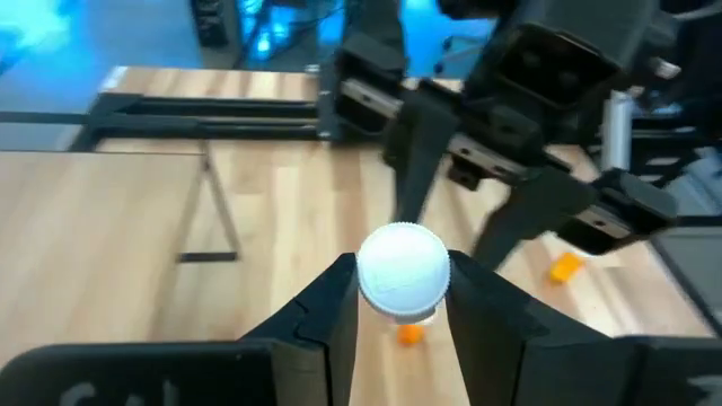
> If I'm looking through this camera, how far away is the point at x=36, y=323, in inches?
It's about 7.6 inches away.
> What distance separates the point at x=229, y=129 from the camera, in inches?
The camera is 20.6 inches from the point at x=229, y=129.
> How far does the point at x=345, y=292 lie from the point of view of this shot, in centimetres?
The depth is 7.8 centimetres.
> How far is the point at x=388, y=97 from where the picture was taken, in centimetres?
It's roughly 18.7 centimetres from the lens.
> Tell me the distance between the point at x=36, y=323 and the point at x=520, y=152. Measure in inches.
10.7 inches
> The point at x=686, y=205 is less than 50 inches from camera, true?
No
